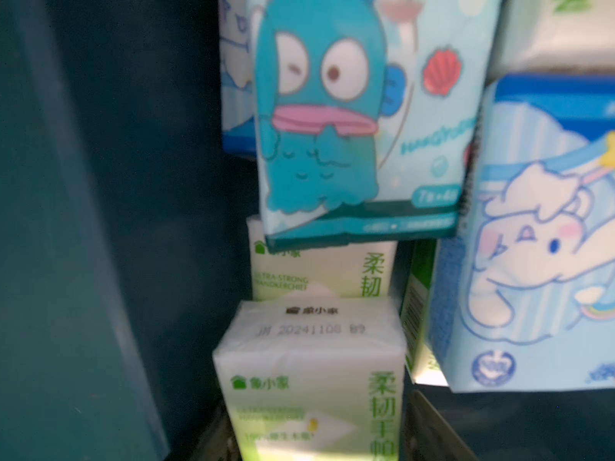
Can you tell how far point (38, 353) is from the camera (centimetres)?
~15.6 cm.

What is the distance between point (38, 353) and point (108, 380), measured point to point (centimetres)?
~4.1 cm.

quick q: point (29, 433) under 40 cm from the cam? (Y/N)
Y.

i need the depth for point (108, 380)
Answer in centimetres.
~15.6 cm.

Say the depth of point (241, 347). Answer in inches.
~2.8 in.

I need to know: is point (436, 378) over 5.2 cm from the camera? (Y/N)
Y.

